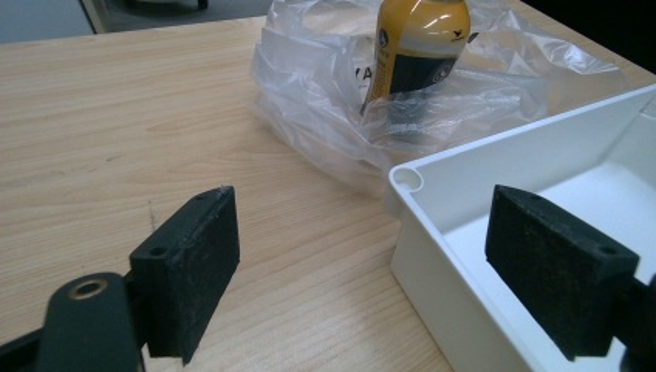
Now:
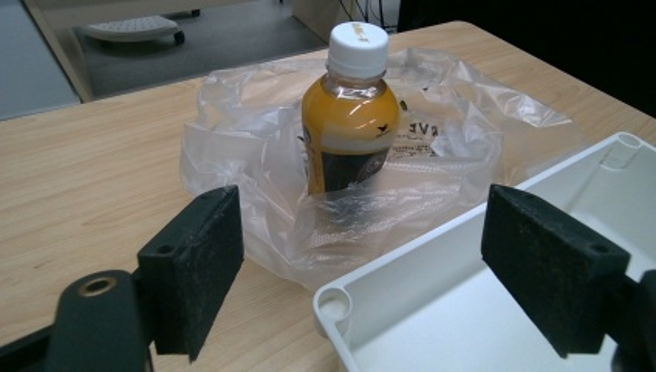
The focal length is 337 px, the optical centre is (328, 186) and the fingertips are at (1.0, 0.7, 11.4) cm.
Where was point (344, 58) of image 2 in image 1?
out of view
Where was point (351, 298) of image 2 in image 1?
[423, 177]
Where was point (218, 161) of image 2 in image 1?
[290, 67]
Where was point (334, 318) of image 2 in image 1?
[408, 190]
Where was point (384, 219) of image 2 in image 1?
[451, 116]
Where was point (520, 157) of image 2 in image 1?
[561, 105]
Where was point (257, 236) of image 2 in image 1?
[336, 121]
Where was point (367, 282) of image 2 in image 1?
[437, 170]
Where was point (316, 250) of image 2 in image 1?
[389, 137]
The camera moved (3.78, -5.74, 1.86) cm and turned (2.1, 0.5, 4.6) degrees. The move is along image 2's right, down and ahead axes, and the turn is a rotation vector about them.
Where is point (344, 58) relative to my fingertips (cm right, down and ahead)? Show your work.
Same point in image 1: out of view, so can't triangulate
Estimated depth ≈ 16.4 cm
Right of the camera = (x - centre x) × depth / focal length = (344 - 328) × 16.4 / 337 = 0.8 cm
Down from the camera = (y - centre y) × depth / focal length = (58 - 186) × 16.4 / 337 = -6.2 cm
From the fingertips = (right, down, depth) - fingertips = (0.8, -6.2, 16.4) - (1.0, 0.7, 11.4) = (-0.2, -6.9, 5.0) cm
If I closed now, would that point be between the fingertips? no
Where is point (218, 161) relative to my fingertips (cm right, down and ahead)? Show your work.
Same point in image 1: (290, 67)
Lens distortion: small
With the camera's turn undone = (290, 67) rotated by (-2.1, -0.5, -4.6) degrees = (279, 84)
Parallax in y = 84 - 161 = -77 px
Pixels from centre = 84 - 186 = -102 px
Depth = (focal length × move down - pixels from centre × move ahead) / parallax = (337 × (-5.74) - (-102) × 1.86) / (-77) = (-1934.38 - (-189.72)) / (-77) = -1744.66 / (-77) = 22.7 cm
Right of the camera = (x - centre x) × depth / focal length = (218 - 328) × 22.7 / 337 = -7.4 cm
Down from the camera = (y - centre y) × depth / focal length = (161 - 186) × 22.7 / 337 = -1.7 cm
From the fingertips = (right, down, depth) - fingertips = (-7.4, -1.7, 22.7) - (1.0, 0.7, 11.4) = (-8.4, -2.4, 11.3) cm
If I closed now, would that point be between the fingertips? no
